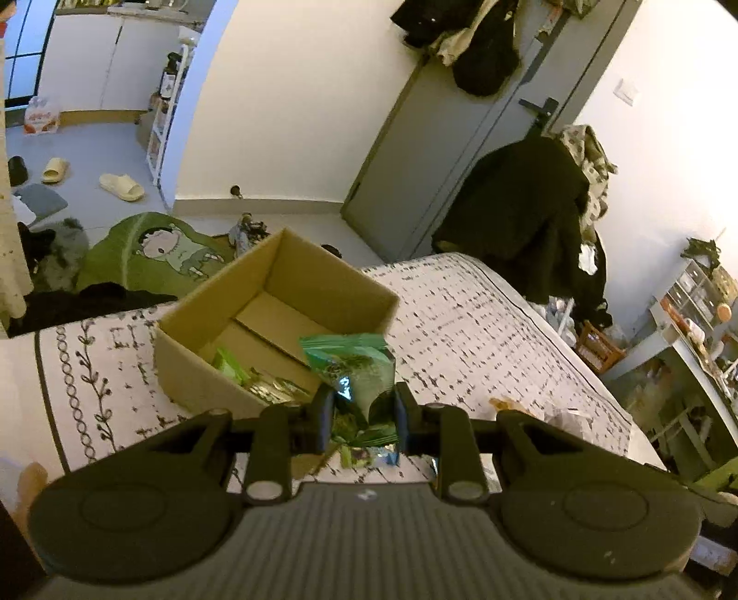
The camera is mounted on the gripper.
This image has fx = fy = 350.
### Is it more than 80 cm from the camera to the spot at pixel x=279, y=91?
yes

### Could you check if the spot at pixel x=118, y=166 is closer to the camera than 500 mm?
no

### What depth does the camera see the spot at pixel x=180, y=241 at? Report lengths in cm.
about 107.5 cm

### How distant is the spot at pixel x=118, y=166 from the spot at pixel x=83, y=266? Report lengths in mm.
about 748 mm

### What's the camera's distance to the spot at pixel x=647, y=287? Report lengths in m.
about 0.877 m

